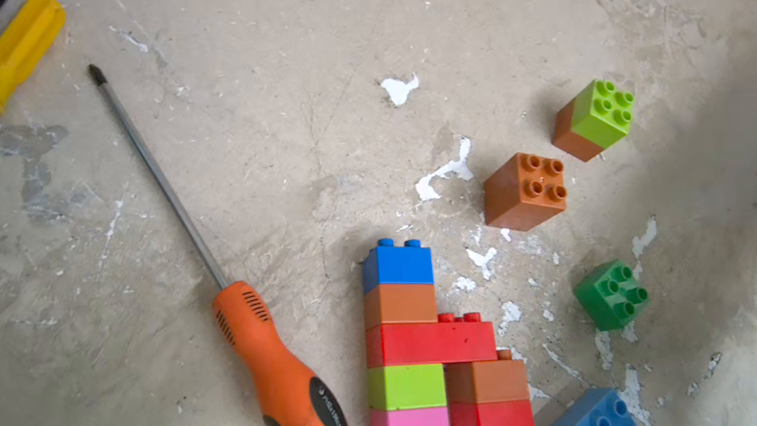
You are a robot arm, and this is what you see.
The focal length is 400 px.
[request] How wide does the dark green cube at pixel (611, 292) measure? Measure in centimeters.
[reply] 3.8 cm
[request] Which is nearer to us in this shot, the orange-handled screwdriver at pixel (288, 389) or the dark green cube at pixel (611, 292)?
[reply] the orange-handled screwdriver
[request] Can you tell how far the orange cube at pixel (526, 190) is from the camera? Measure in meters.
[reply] 0.236 m
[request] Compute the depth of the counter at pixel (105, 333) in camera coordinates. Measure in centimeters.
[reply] 19.6 cm
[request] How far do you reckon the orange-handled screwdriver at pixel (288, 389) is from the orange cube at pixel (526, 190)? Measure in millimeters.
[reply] 169 mm
